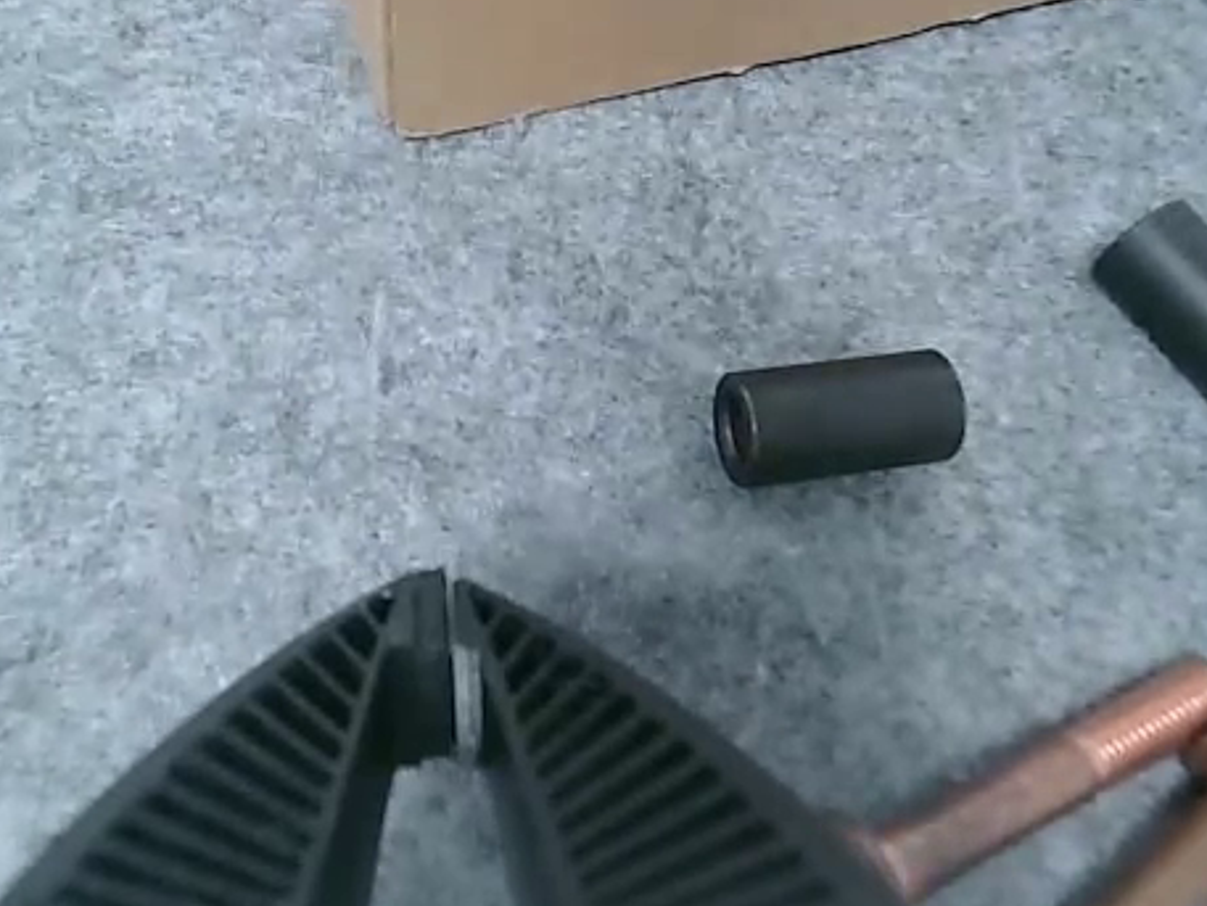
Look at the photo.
Input: What's the sleeve @ (838,416)'s width?
Output: 0.018m
Input: length the sleeve @ (838,416) please
Output: Approximately 0.037m.
Input: What's the range from the camera to the sleeve @ (838,416)?
Output: The camera is 0.178m from the sleeve @ (838,416).
